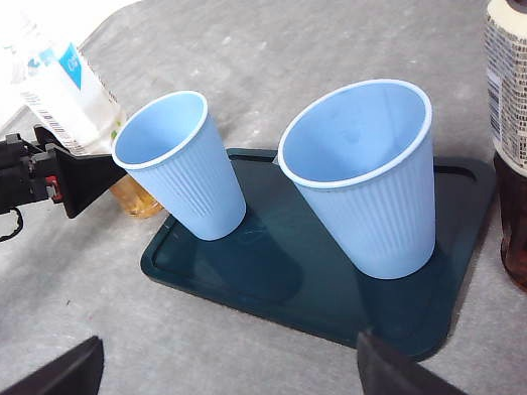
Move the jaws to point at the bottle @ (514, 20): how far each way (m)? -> right: 0.09 metres; up: 0.09 metres
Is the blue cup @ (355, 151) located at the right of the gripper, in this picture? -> yep
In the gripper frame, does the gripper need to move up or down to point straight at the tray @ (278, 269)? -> down
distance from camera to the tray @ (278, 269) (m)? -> approximately 0.35 metres
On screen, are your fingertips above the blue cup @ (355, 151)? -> nope
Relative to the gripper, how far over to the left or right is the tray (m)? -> right: 0.04 metres
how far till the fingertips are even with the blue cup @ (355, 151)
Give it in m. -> approximately 0.19 metres
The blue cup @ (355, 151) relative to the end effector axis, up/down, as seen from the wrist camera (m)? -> up: 0.02 metres
